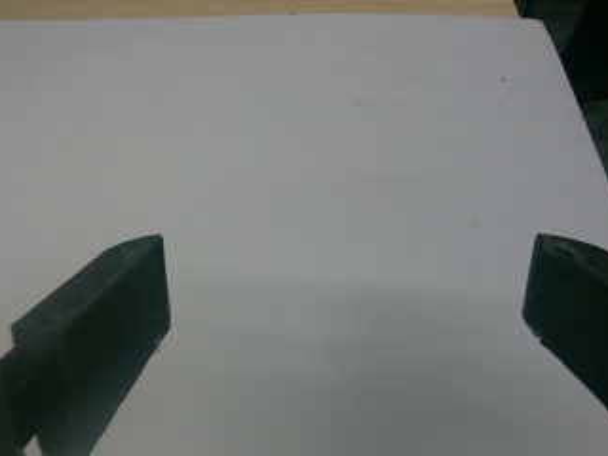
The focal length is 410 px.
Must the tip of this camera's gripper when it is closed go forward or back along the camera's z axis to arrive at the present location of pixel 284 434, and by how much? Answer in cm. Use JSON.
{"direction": "forward", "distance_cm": 4.2}

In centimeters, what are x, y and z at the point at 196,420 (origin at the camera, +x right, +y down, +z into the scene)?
(-4.2, 7.5, 16.0)

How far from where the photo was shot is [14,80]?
1.089 ft

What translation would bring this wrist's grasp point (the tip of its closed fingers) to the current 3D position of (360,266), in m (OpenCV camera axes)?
(0.017, 0.012, 0.084)

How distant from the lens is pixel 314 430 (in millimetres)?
155

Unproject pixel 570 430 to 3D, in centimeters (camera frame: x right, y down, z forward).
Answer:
(9.6, 7.3, 14.7)

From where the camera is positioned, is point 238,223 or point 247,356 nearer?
point 247,356

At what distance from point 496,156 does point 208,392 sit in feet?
0.63

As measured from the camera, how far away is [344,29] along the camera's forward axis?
0.33 m

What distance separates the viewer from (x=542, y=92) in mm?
262

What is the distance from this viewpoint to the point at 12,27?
394mm

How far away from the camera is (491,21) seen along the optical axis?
0.32 meters

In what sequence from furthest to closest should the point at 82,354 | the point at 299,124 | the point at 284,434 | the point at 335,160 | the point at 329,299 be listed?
the point at 299,124 → the point at 335,160 → the point at 329,299 → the point at 284,434 → the point at 82,354

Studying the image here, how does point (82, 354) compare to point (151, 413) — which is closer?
point (82, 354)

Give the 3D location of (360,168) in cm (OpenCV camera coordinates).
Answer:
(3.2, -3.4, 23.5)

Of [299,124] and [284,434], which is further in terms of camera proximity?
[299,124]

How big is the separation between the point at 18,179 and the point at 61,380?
0.813 ft

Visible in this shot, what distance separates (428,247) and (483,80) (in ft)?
0.48

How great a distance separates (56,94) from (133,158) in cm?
11.5

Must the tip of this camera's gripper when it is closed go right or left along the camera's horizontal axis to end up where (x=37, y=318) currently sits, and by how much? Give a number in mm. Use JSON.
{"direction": "left", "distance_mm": 50}

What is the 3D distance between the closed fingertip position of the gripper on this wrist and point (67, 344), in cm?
6.9

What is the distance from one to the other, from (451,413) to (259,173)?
15.6cm

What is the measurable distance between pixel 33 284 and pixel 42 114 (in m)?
0.15

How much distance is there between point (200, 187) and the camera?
9.36 inches

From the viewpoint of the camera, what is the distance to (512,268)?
188mm

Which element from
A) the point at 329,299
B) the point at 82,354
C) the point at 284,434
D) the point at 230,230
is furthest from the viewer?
the point at 230,230

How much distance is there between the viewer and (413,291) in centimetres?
18.6
